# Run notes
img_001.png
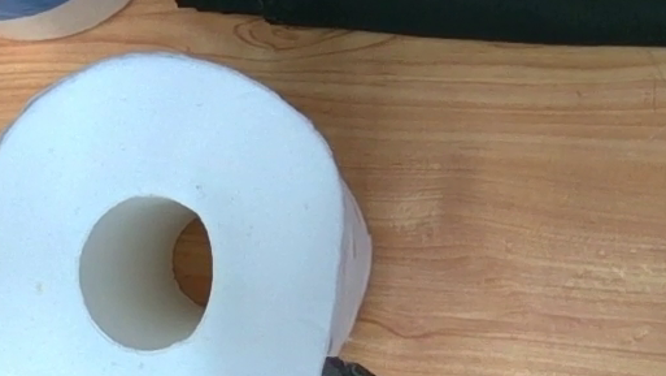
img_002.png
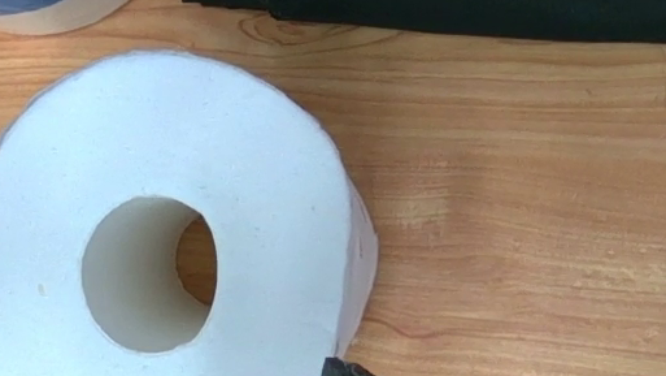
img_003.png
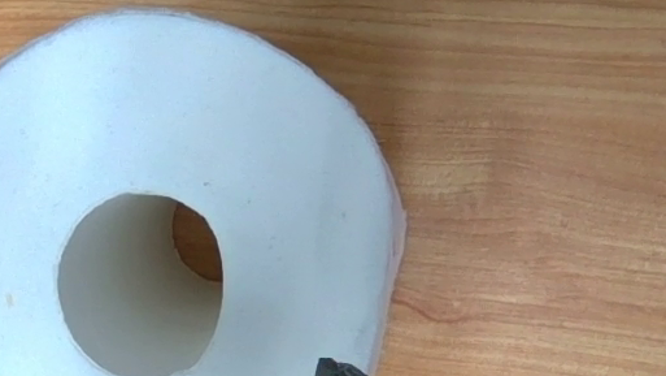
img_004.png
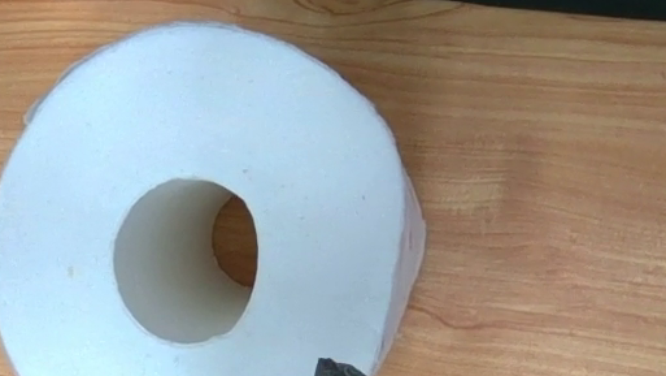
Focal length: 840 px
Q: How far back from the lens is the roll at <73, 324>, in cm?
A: Approximately 20.0 centimetres.
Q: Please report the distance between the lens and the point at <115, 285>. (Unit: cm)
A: Approximately 20.0 centimetres.
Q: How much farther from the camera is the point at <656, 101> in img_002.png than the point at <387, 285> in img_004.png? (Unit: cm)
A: 12.2 centimetres.
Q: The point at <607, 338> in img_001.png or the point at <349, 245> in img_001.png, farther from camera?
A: The point at <607, 338> in img_001.png.
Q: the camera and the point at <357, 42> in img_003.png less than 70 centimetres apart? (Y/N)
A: Y.
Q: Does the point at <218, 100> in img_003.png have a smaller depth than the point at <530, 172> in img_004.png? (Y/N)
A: Y.
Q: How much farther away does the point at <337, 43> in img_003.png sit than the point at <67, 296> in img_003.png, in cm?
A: Approximately 10.4 centimetres.
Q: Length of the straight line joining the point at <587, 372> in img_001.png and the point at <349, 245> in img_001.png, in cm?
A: Approximately 13.3 centimetres.
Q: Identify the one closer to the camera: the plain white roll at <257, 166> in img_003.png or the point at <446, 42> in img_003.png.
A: The plain white roll at <257, 166> in img_003.png.
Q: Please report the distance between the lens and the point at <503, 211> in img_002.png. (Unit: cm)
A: Approximately 31.8 centimetres.
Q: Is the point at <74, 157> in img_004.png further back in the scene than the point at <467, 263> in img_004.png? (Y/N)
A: N.
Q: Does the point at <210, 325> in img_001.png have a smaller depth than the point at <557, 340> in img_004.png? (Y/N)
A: Y.
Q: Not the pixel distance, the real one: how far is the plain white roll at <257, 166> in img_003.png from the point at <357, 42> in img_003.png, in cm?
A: Approximately 12.0 centimetres.
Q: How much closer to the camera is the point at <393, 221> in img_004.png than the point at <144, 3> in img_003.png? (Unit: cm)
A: 8.5 centimetres.
